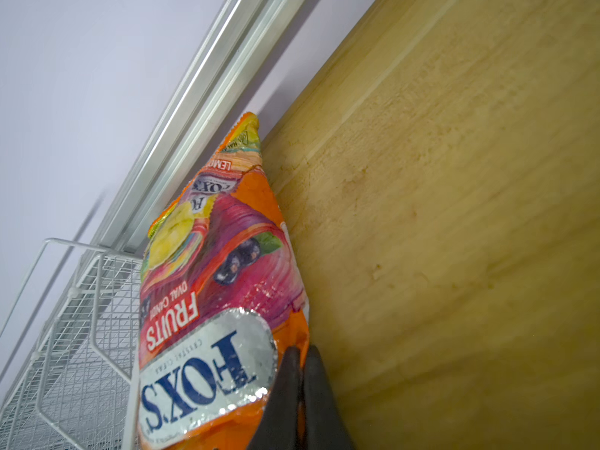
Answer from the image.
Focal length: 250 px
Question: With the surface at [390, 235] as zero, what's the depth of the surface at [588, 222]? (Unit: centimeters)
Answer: -3.5 cm.

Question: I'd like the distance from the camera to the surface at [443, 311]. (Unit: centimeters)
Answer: 7.7 cm.

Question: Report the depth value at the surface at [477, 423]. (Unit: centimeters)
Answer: 6.5 cm.

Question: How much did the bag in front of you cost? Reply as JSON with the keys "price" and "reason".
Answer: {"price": null, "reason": "I can't tell what the bag cost from this photo."}

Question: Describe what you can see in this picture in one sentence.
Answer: A shiny orange bag of Fox's fruit candy is at the tips of my dark gripper, with a wooden surface on one side and a white wire basket and a pale wall on the other.

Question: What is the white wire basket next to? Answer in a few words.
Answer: The orange candy bag.

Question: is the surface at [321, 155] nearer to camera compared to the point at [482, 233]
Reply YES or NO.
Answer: NO.

